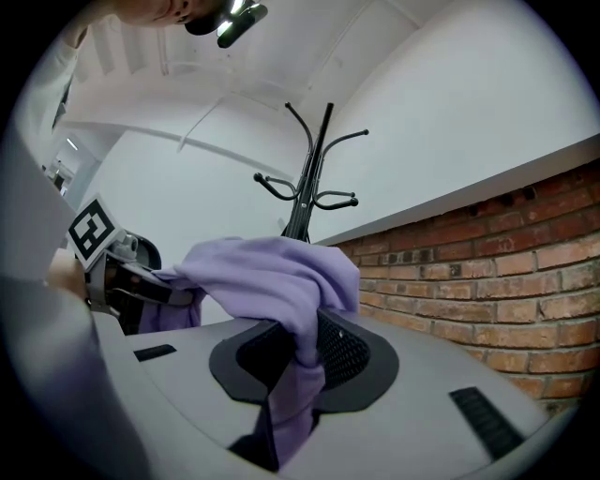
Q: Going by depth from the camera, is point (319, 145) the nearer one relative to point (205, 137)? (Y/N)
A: Y.
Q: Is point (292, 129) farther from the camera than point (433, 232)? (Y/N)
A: Y.
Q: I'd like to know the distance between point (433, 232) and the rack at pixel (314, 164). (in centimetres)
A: 44.4cm.
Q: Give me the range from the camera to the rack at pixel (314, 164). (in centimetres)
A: 31.7cm.
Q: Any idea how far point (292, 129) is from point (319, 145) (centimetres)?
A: 167.9cm.
